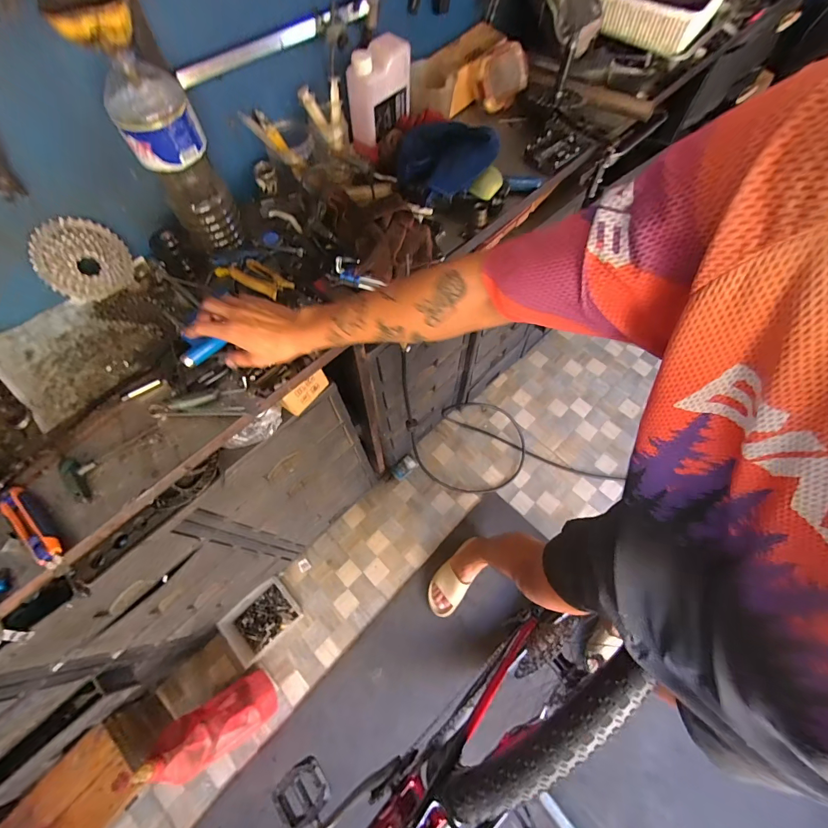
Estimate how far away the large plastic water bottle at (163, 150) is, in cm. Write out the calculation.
Opposite edges: (115, 53), (238, 245)
Actual size ≈ 35.8 cm
Size in pixels = √((238 - 115)² + (245 - 53)²) = 228 px
Focal length ≈ 380 px
Distance from the camera = focal length · actual size / size in pixels = 380 · 35.8 / 228 = 59.7 cm
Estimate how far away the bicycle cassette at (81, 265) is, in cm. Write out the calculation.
Opposite edges: (28, 259), (134, 260)
Actual size ≈ 17.6 cm
Size in pixels = √((134 - 28)² + (260 - 259)²) = 106 px
Distance from the camera = focal length · actual size / size in pixels = 380 · 17.6 / 106 = 63.1 cm
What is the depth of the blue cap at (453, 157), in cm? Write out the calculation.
Opposite edges: (396, 157), (497, 157)
Actual size ≈ 19.9 cm
Size in pixels = 497 - 396 = 101 px
Distance from the camera = focal length · actual size / size in pixels = 380 · 19.9 / 101 = 74.9 cm
